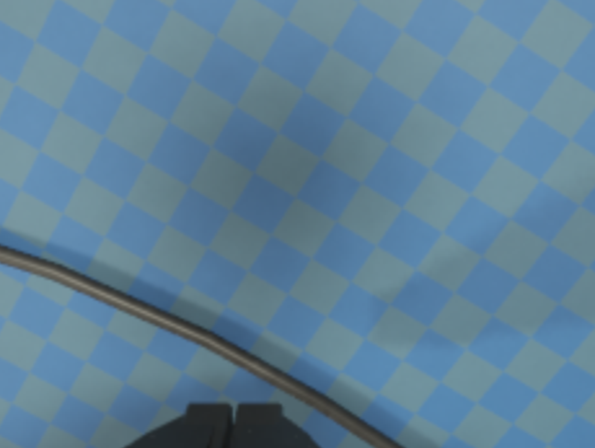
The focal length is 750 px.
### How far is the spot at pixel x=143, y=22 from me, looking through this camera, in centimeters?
about 12.4 cm

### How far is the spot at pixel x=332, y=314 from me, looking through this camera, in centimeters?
about 14.0 cm

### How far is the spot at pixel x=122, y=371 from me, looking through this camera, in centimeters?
about 14.8 cm

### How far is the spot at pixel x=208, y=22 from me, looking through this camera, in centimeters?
about 12.3 cm

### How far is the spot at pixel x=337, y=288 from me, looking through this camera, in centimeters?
about 13.8 cm

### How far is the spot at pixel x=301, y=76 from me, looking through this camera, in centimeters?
about 12.5 cm

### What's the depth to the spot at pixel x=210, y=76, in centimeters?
about 12.6 cm

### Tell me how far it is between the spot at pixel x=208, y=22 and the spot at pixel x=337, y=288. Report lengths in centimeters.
about 5.2 cm

